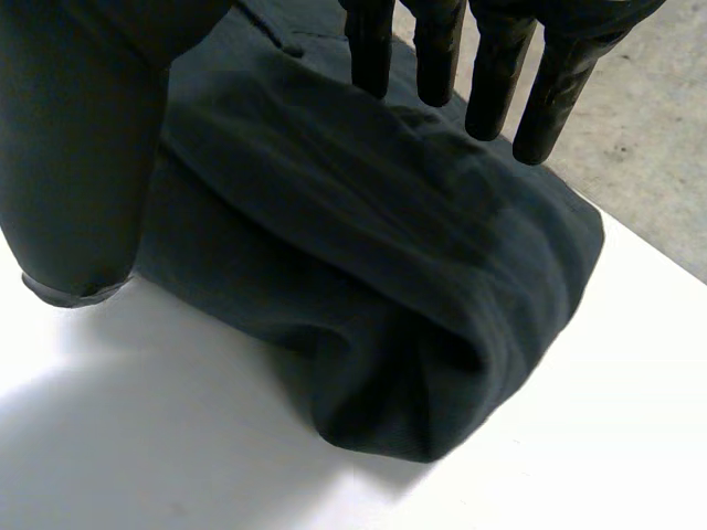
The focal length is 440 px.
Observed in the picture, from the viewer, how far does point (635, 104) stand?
56.8 cm

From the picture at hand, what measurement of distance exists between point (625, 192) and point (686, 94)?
5.26 inches

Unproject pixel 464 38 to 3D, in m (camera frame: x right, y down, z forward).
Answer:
(0.176, -0.342, 0.662)

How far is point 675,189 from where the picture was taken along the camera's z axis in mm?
567

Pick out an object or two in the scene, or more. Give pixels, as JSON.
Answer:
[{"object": "dark garment", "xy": [387, 266]}]

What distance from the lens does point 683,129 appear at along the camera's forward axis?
0.548 m

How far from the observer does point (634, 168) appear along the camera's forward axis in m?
0.586

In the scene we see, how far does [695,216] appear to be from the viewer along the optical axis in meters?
0.563

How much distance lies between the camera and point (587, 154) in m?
0.612

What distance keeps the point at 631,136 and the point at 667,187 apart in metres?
0.082

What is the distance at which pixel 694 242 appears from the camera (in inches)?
22.46

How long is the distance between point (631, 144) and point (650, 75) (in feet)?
0.280

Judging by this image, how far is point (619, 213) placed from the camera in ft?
1.996

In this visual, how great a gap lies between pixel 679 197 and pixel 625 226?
0.071 m

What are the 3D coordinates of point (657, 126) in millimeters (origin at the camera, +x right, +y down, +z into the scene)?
(401, -176, 561)
